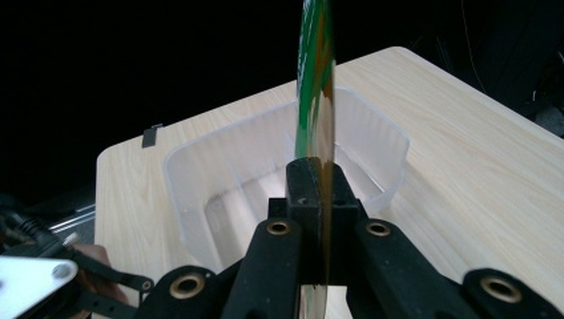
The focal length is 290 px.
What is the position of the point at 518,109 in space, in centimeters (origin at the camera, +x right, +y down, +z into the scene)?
(94.3, -20.3, 113.9)

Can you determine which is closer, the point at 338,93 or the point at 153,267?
the point at 153,267

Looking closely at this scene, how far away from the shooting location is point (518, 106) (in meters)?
1.126

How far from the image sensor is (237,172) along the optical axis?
37.8 centimetres

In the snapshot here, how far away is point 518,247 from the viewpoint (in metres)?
0.290

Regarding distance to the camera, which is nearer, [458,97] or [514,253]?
[514,253]

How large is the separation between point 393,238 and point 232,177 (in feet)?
1.063

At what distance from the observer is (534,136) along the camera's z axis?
384 mm

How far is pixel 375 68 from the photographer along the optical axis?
0.540m

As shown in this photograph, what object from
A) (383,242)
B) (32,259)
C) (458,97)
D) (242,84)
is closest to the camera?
(383,242)

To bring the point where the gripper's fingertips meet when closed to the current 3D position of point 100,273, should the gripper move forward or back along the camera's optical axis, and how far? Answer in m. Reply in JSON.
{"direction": "forward", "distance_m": 0.078}

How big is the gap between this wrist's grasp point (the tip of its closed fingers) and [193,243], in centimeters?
18.9

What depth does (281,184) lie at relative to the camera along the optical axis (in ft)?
1.257

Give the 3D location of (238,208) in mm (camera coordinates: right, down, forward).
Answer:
(-54, 60, 368)

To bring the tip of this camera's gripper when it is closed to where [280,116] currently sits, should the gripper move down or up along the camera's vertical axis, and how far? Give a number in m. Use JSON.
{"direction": "up", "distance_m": 0.063}

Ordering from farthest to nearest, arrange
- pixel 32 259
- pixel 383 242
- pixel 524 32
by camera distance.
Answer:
1. pixel 524 32
2. pixel 32 259
3. pixel 383 242

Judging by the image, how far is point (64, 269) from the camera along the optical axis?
6.68 inches

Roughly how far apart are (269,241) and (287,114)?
302 mm

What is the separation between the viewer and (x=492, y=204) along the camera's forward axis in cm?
32.6

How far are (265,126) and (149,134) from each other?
0.243 m

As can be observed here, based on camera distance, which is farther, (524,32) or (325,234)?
(524,32)

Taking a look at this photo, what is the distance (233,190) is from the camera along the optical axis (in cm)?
38.6

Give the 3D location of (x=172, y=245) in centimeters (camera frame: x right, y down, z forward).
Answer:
(-13.0, 10.1, 34.4)

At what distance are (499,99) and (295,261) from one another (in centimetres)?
144.4

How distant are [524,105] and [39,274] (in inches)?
59.50

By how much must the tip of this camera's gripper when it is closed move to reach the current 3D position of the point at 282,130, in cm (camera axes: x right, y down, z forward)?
(-0.7, -4.6, 25.7)
